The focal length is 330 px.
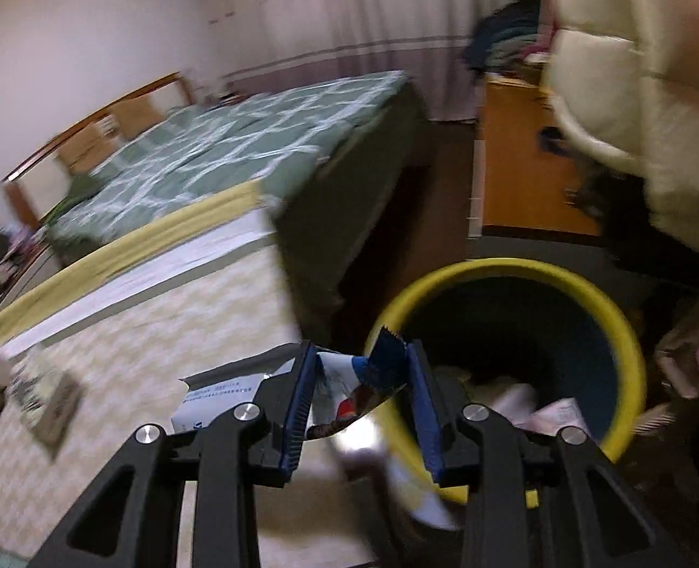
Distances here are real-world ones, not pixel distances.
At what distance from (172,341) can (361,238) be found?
3.266 ft

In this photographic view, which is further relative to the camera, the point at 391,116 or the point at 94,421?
the point at 391,116

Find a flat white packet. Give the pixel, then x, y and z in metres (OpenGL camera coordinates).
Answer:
[223,391], at (-0.055, -0.047, -0.132)

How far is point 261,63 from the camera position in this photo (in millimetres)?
2736

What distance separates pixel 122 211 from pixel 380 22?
8.360 feet

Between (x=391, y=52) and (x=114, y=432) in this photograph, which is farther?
(x=391, y=52)

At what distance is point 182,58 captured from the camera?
2.398 m

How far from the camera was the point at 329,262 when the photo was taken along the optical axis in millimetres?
1016

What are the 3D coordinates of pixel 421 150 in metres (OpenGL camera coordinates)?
(0.537, 0.996, -2.298)

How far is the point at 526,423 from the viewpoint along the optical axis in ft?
0.812

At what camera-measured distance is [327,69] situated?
2.633 m

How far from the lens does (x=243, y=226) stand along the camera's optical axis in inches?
14.22

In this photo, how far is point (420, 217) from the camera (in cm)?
169.5

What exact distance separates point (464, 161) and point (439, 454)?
2.320 m

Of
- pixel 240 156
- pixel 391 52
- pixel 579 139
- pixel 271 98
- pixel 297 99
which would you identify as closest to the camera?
pixel 579 139

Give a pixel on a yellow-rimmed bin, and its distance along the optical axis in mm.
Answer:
(626, 326), 220 mm

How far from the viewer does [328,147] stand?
1029 millimetres

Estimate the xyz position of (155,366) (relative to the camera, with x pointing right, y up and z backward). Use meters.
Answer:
(-0.169, -0.073, -0.247)

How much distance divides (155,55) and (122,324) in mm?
3229
